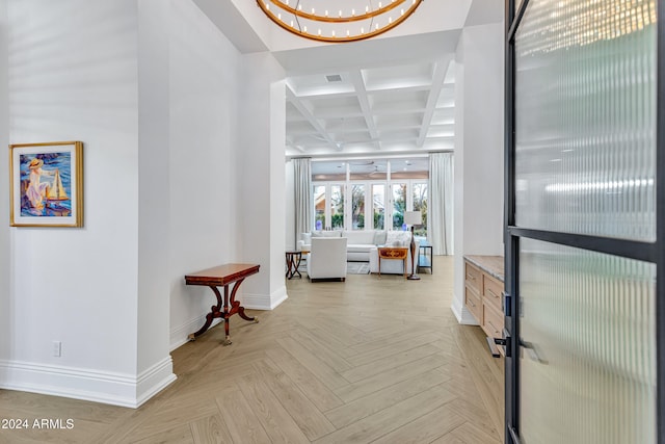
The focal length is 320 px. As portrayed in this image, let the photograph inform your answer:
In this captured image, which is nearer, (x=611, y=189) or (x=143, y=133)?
(x=611, y=189)

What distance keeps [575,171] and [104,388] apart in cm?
290

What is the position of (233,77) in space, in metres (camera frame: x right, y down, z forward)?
(-1.33, -1.94, 4.33)

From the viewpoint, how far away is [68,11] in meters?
2.31

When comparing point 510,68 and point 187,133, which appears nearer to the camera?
point 510,68

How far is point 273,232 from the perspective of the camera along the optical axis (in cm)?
457

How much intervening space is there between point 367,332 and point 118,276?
242cm

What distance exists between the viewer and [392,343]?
3.24 meters

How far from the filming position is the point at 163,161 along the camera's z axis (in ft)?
8.12

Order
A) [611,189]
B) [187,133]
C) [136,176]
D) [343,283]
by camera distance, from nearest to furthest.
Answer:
[611,189] → [136,176] → [187,133] → [343,283]

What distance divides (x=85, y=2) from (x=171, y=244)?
1980 mm

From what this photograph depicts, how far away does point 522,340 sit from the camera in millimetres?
1070

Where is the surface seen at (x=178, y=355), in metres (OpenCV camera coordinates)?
(-1.44, 1.24, 3.03)

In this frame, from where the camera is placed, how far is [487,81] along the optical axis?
12.7 ft

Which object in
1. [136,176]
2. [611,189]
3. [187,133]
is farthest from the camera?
[187,133]

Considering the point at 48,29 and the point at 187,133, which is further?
the point at 187,133

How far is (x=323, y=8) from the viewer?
427 cm

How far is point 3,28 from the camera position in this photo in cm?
243

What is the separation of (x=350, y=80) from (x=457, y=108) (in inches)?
73.7

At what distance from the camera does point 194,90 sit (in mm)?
3529

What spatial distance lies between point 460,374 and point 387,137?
7256 millimetres

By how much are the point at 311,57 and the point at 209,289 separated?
134 inches

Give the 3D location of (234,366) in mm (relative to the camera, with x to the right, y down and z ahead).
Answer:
(-840, 1235, 2766)
